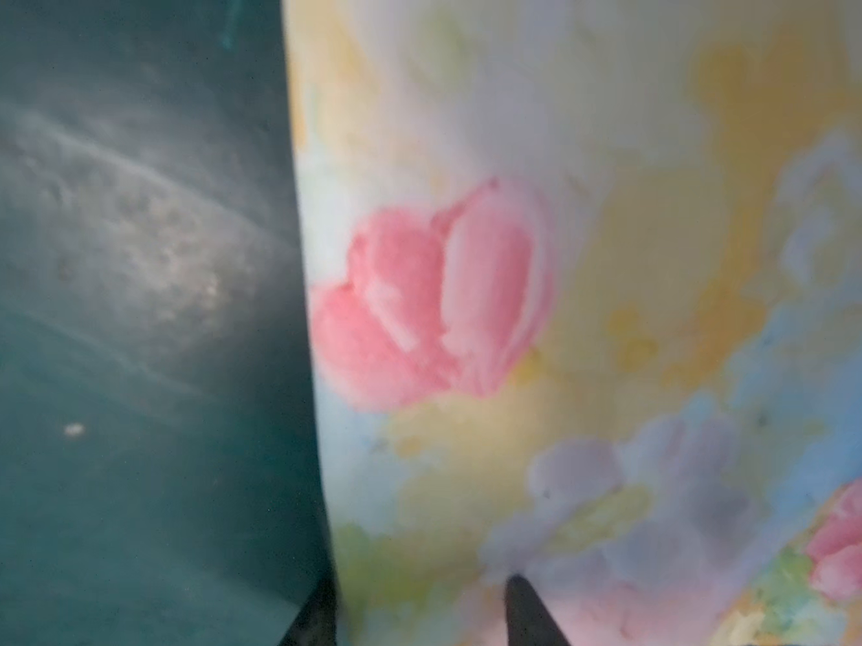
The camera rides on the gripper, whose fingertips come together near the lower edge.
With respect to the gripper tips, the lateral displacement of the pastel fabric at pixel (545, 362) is 2 centimeters to the right.
